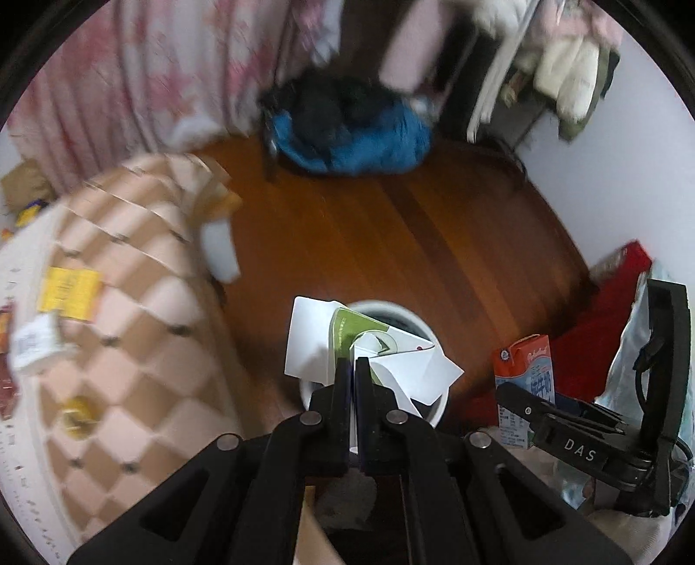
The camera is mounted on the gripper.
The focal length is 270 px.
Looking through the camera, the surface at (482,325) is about 80.6 centimeters away.
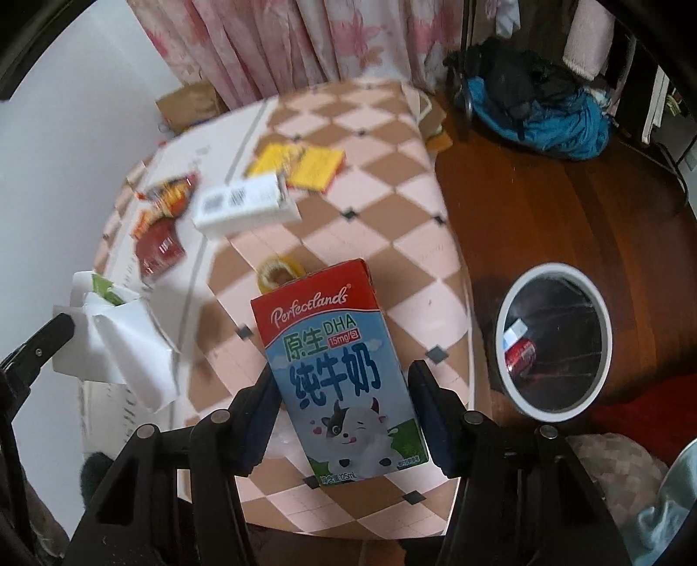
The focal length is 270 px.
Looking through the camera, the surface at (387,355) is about 9.4 centimeters away.
